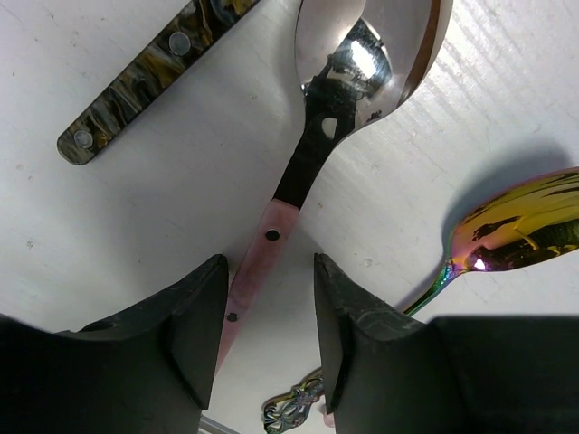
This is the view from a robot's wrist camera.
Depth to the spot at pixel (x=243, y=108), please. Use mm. Depth: 121 millimeters.
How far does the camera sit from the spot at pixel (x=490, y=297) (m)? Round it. Estimated at 0.16 meters.
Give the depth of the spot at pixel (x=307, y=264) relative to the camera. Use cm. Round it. I'd estimate 15 centimeters.
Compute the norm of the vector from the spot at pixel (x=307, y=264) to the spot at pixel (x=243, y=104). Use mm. My estimate is 71 millimeters.
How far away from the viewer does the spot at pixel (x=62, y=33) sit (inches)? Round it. About 4 inches.
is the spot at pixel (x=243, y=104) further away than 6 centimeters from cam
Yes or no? Yes.
